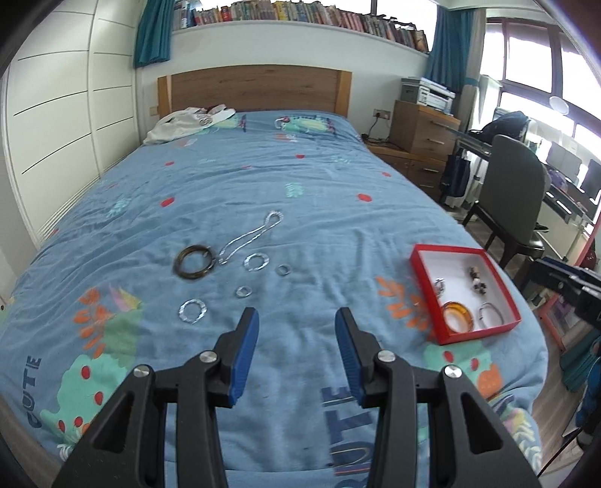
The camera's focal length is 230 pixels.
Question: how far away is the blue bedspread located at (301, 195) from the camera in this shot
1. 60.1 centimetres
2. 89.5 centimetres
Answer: 1. 60.1 centimetres

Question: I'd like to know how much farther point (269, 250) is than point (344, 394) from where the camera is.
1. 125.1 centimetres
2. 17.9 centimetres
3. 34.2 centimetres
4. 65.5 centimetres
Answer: 2. 17.9 centimetres

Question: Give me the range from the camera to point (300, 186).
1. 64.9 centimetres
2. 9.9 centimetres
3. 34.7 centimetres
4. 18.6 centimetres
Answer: 1. 64.9 centimetres

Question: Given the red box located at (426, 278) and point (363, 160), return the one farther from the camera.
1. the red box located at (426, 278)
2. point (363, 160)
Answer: 2. point (363, 160)

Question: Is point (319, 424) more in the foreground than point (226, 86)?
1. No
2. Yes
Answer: 2. Yes

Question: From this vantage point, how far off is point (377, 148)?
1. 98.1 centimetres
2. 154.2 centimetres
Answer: 2. 154.2 centimetres

